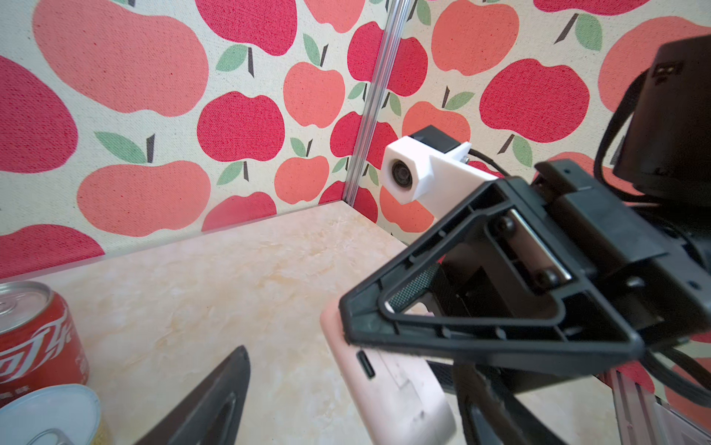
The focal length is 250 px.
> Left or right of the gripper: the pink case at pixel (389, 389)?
right
